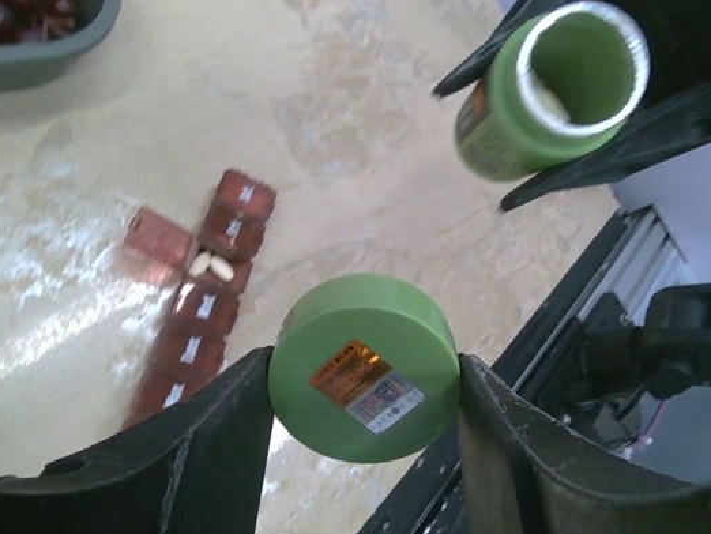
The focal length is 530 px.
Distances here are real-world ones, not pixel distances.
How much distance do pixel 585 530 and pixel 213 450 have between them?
0.066 m

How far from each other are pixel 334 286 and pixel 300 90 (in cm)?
35.7

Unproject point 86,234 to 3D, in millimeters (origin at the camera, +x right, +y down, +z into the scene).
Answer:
(-165, -20, 337)

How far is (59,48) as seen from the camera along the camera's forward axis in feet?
0.971

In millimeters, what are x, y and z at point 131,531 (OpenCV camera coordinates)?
(-27, 33, 66)

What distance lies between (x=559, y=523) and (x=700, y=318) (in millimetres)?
451

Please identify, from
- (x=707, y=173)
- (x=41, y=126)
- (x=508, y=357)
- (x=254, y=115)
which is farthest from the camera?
(x=707, y=173)

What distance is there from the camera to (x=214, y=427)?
0.095 m

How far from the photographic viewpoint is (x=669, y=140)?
0.630 feet

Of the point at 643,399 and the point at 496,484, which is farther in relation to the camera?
the point at 643,399

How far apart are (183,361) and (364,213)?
0.199 meters

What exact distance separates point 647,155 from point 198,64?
333 millimetres

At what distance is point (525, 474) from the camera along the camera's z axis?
7.2cm

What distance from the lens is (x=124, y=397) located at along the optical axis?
1.056ft

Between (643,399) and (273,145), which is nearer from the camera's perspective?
(273,145)

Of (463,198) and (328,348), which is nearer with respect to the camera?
(328,348)

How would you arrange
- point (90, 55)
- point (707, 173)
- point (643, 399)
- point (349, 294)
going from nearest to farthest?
point (349, 294) → point (90, 55) → point (643, 399) → point (707, 173)

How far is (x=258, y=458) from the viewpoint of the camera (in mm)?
126

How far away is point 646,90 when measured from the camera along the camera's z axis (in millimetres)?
226

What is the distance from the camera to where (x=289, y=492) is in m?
0.355

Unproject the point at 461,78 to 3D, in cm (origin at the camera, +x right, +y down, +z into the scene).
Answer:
(4.3, -7.6, 21.3)

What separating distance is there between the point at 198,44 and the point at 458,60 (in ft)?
0.957

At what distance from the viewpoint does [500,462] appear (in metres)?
0.086
